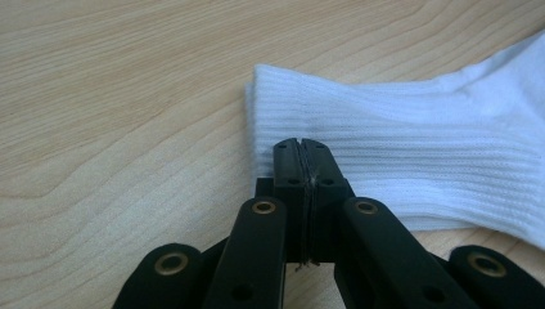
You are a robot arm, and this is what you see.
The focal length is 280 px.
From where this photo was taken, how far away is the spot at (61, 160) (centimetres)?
12.2 cm.
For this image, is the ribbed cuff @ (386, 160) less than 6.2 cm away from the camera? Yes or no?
No.
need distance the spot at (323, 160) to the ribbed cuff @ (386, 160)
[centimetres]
3.2 cm.
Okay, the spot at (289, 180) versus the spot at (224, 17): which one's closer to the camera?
The spot at (289, 180).
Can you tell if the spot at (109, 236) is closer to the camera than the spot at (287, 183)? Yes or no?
No.
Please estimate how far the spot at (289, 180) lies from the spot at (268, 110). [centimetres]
4.3 cm.
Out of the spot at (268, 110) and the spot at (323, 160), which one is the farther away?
The spot at (268, 110).
